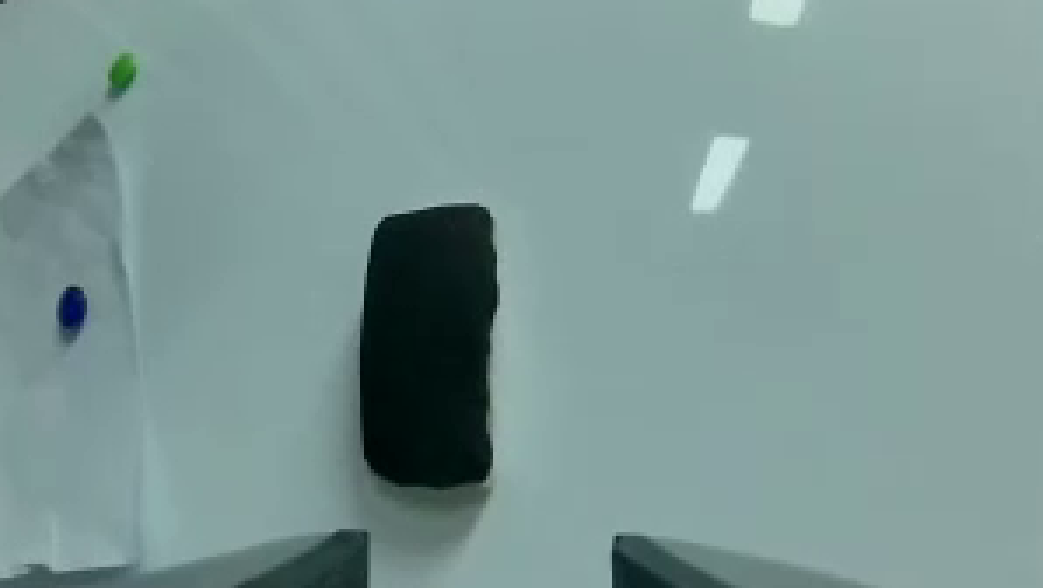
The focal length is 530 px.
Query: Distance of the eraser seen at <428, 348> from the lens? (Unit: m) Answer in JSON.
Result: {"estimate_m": 0.202}
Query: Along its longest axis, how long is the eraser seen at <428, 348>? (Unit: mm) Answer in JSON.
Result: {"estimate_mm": 113}
